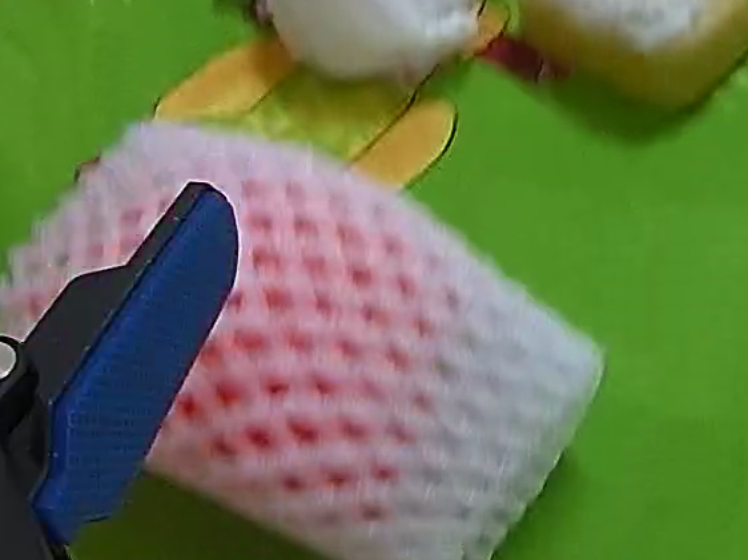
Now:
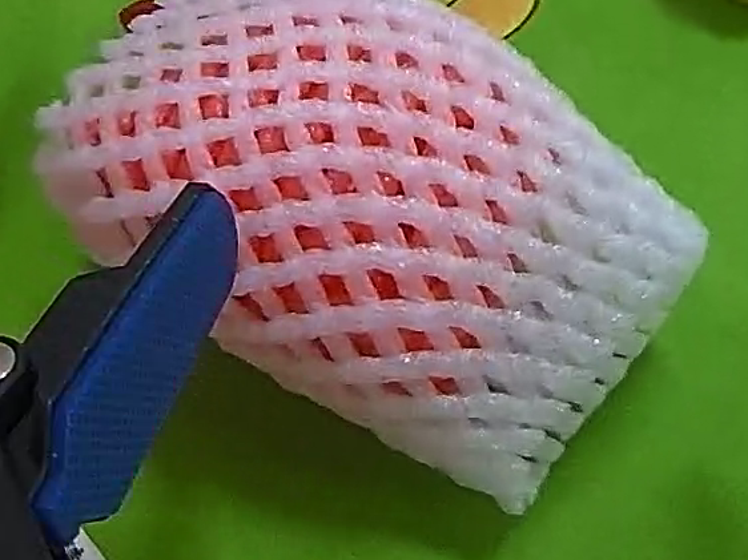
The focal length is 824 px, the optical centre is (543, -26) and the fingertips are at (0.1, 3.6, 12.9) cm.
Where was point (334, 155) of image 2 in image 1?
[244, 318]
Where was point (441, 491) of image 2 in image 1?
out of view
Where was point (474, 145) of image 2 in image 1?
[371, 298]
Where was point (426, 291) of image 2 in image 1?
[342, 432]
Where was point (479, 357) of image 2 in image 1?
[398, 485]
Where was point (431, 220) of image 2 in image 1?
[338, 369]
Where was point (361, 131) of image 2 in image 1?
[267, 294]
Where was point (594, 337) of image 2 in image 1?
[500, 463]
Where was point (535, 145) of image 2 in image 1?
[429, 291]
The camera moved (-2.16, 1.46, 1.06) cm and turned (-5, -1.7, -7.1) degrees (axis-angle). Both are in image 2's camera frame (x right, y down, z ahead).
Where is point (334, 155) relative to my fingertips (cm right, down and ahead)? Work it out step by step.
Match in image 1: (244, 318)
Lens distortion: too large to triangulate
Estimated depth ~ 12.4 cm
Right of the camera ~ -3.3 cm
Down from the camera ~ 2.8 cm
From the fingertips = (right, down, depth) - fingertips = (-3.3, 2.8, 12.4) - (0.1, 3.6, 12.9) = (-3.4, -0.8, -0.5) cm
Between the fingers? maybe
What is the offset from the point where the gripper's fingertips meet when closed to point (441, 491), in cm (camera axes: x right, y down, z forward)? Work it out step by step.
Match in image 1: out of view, so can't triangulate
Estimated depth ~ 12.8 cm
Right of the camera ~ -1.9 cm
Down from the camera ~ 9.4 cm
From the fingertips = (right, down, depth) - fingertips = (-1.9, 9.4, 12.8) - (0.1, 3.6, 12.9) = (-2.0, 5.8, -0.1) cm
Between the fingers? no
